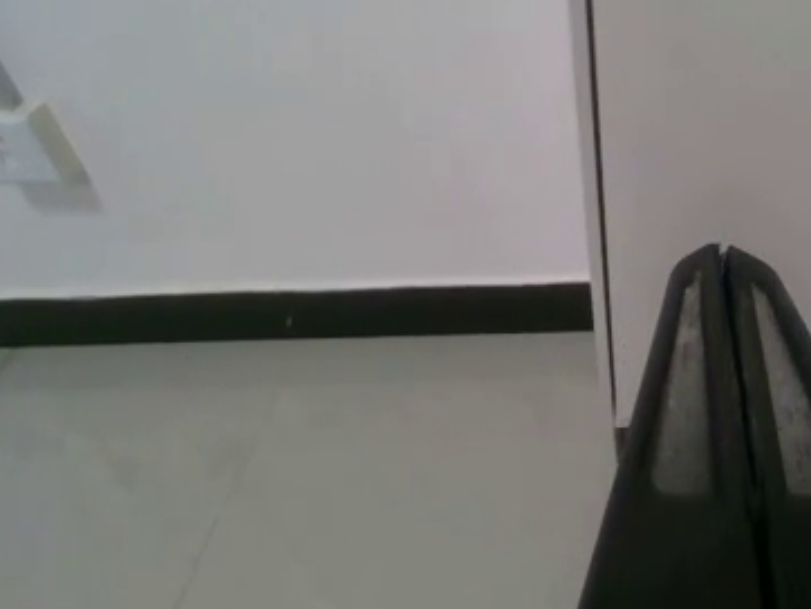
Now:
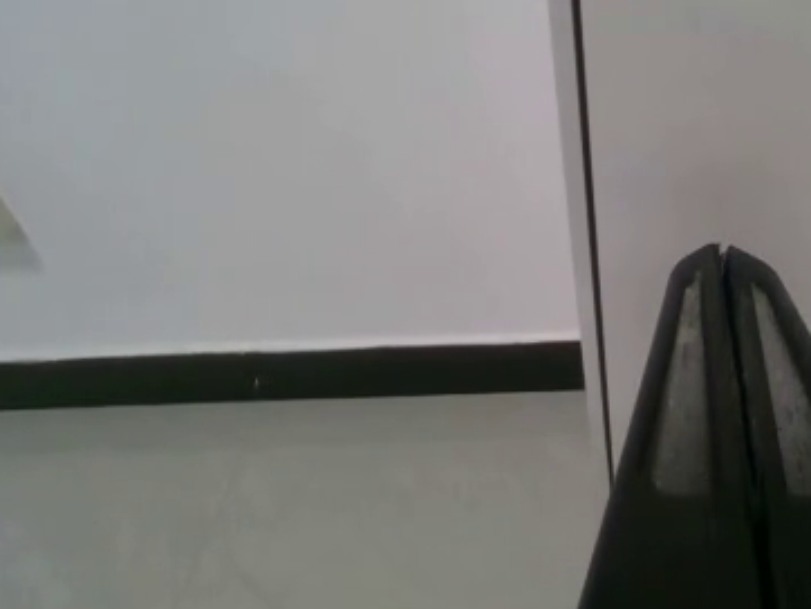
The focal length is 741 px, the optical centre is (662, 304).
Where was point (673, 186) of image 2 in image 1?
[663, 95]
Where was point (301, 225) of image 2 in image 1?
[335, 169]
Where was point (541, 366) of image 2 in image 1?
[552, 306]
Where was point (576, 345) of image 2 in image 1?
[586, 288]
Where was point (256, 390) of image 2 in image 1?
[289, 327]
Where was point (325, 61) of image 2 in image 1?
[361, 17]
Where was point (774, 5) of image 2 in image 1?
out of view
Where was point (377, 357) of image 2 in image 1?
[400, 295]
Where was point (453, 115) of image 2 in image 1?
[473, 67]
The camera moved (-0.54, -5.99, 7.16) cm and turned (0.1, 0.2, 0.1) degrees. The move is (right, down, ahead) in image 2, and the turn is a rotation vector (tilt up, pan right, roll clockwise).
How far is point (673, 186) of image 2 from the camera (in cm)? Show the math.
Same point in image 1: (663, 95)
Lens distortion: small
Corrected for the turn = (663, 95) rotated by (-0.1, -0.2, -0.1) degrees = (660, 96)
Parallax in y = 96 - 186 = -90 px
Pixels from centre = 96 - 304 = -208 px
Depth = (focal length * move down - pixels from centre * move ahead) / parallax = (741 * (-5.99) - (-208) * 7.16) / (-90) = (-4438.59 - (-1489.28)) / (-90) = -2949.31 / (-90) = 32.8 cm
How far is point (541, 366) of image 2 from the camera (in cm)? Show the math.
Same point in image 1: (552, 306)
Lens distortion: small
Corrected for the turn = (552, 306) rotated by (-0.1, -0.2, -0.1) degrees = (549, 307)
Parallax in y = 307 - 366 = -59 px
Pixels from centre = 307 - 304 = 3 px
Depth = (focal length * move down - pixels from centre * move ahead) / parallax = (741 * (-5.99) - 3 * 7.16) / (-59) = (-4438.59 - 21.48) / (-59) = -4460.07 / (-59) = 75.6 cm
